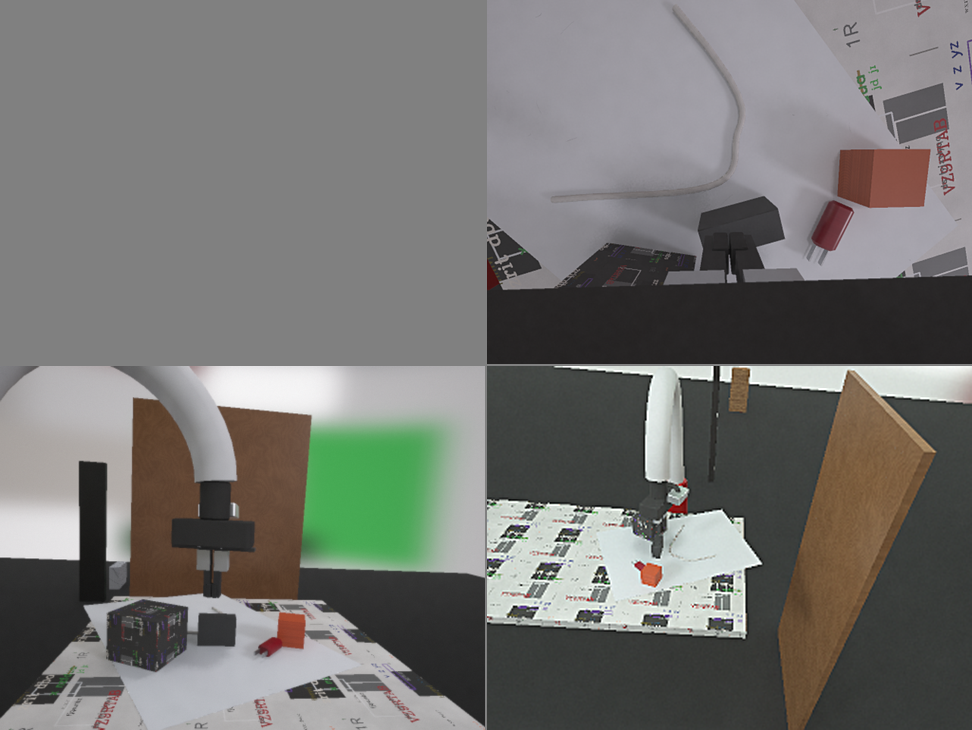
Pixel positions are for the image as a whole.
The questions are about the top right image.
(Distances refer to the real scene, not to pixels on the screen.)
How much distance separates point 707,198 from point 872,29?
8.17 inches

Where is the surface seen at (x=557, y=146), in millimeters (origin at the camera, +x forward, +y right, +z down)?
(187, -146, -30)

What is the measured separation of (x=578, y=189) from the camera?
0.193 metres

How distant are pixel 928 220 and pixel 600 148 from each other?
32.0 cm

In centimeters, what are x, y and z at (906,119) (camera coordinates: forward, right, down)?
(20.5, 16.5, -5.8)

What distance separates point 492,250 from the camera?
0.196 meters

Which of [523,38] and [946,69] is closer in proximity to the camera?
[523,38]

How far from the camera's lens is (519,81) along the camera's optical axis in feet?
0.584

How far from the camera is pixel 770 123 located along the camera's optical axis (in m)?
0.196

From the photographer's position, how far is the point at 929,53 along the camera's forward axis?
0.649ft

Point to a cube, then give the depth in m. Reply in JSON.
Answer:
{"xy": [884, 176], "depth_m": 0.164}

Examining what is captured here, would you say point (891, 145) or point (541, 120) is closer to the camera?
point (541, 120)

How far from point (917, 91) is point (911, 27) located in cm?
5.5

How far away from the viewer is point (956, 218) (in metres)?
0.222

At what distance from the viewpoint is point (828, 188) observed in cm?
20.8

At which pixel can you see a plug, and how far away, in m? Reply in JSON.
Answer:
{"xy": [830, 229], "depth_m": 0.195}

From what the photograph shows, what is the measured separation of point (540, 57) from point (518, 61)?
1.7 centimetres

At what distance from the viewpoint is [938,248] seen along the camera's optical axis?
0.226 metres

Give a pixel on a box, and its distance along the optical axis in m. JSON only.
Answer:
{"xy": [744, 220], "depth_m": 0.158}
